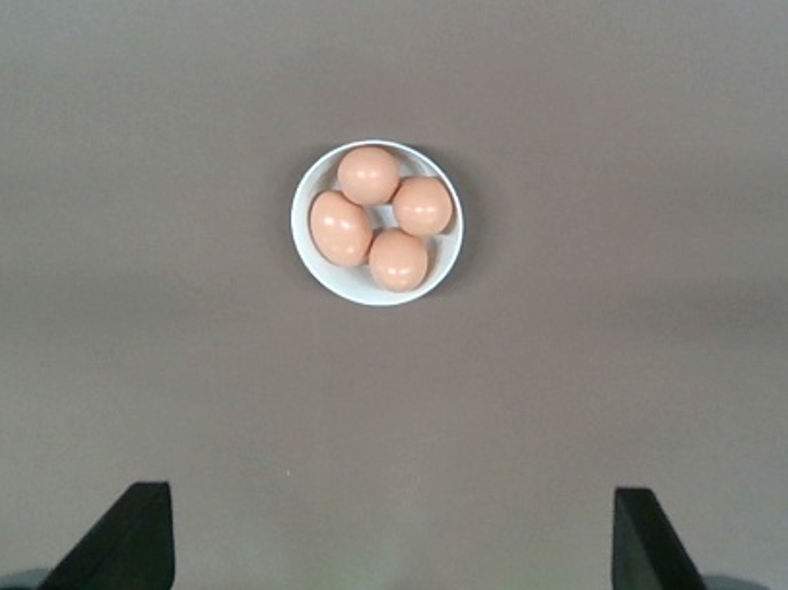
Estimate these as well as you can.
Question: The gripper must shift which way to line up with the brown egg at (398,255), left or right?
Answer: left

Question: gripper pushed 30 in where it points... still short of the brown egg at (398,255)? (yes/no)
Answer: no

